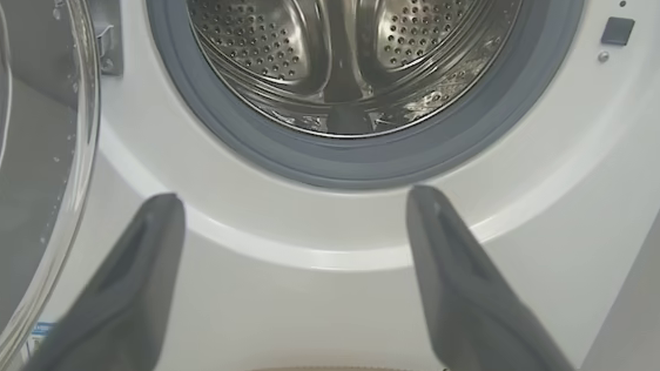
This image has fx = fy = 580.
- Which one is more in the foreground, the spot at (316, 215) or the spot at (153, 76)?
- the spot at (153, 76)
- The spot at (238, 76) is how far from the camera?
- roughly 0.452 m
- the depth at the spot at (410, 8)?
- roughly 0.455 m
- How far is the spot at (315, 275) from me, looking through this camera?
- roughly 0.534 m
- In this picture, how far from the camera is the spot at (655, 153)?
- roughly 0.490 m
